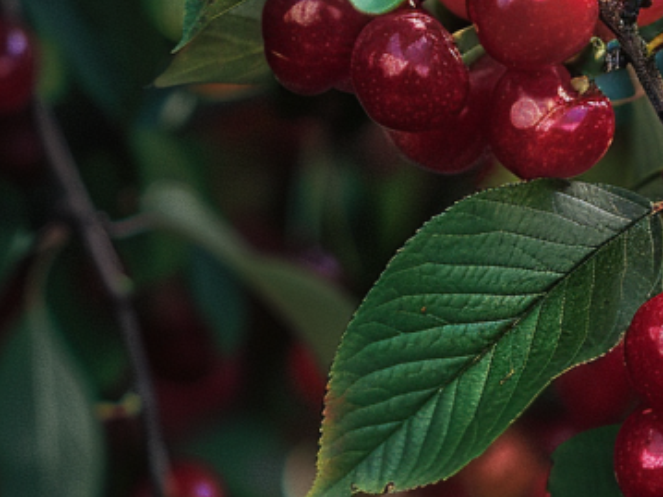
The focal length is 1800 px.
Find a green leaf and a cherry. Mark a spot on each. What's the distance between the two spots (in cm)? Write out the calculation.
Green leaf: pixel (479, 329), depth: about 27.9 cm
Cherry: pixel (530, 2), depth: about 27.4 cm
Gap in the image plane: about 5.1 cm
Depth gap = 27.9 - 27.4 = 0.5 cm
Distance = sqrt(gap in the image plane^2 + depth gap^2) = sqrt(5.1^2 + 0.5^2) = 5.1 cm
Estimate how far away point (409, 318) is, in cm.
28.0
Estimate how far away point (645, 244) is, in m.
0.290
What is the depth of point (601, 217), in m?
0.288
